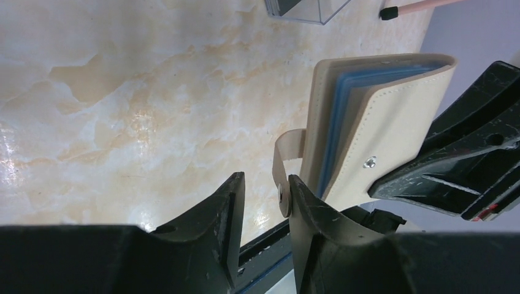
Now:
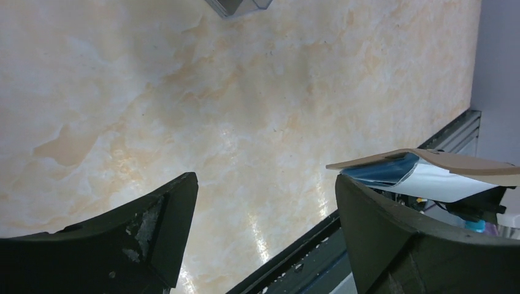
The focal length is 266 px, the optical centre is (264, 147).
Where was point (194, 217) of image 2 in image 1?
[177, 198]
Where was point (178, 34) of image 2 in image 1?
[231, 12]
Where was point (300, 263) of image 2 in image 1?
[243, 267]
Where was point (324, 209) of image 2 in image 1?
[276, 218]
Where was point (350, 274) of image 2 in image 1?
[274, 285]
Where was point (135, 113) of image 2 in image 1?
[169, 70]
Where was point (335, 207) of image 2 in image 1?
[283, 219]
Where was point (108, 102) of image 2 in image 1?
[149, 48]
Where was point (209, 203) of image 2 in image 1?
[195, 186]
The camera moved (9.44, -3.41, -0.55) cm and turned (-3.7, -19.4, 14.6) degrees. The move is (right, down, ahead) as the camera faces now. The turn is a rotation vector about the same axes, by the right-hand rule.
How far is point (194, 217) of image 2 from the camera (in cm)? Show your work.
Match in image 1: (177, 198)
Lens distortion: small
With the camera's turn undone = (177, 198) rotated by (3.7, 19.4, -14.6) degrees = (282, 187)
Disparity in x = 282 - 194 = 88 px
Pixels from centre = 282 - 264 = 18 px
Depth = (focal length * move right - pixels from centre * move ahead) / disparity = (266 * 9.44 - 18 * (-0.55)) / 88 = (2511.04 - (-9.9)) / 88 = 2520.94 / 88 = 28.6 cm
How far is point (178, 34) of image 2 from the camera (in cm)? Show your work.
Match in image 1: (231, 12)
Lens distortion: small
With the camera's turn undone = (231, 12) rotated by (3.7, 19.4, -14.6) degrees = (285, -8)
Disparity in x = 285 - 178 = 107 px
Pixels from centre = 285 - 264 = 21 px
Depth = (focal length * move right - pixels from centre * move ahead) / disparity = (266 * 9.44 - 21 * (-0.55)) / 107 = (2511.04 - (-11.55)) / 107 = 2522.59 / 107 = 23.6 cm
